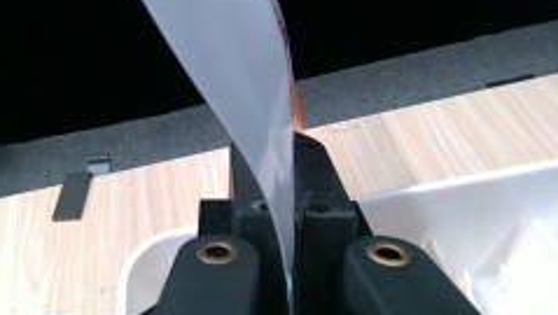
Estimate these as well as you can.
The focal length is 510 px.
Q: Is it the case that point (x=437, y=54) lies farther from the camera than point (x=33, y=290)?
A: Yes
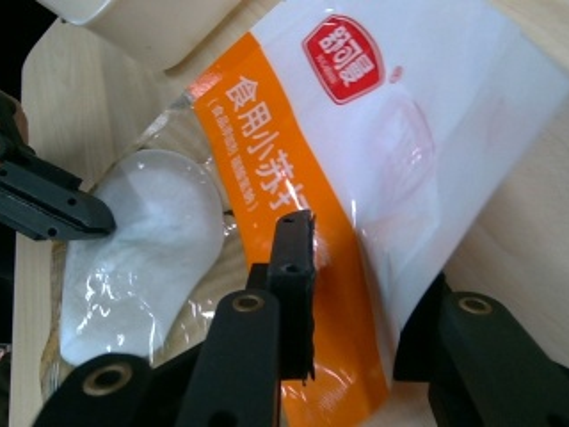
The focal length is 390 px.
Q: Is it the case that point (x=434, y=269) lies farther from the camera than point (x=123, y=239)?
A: No
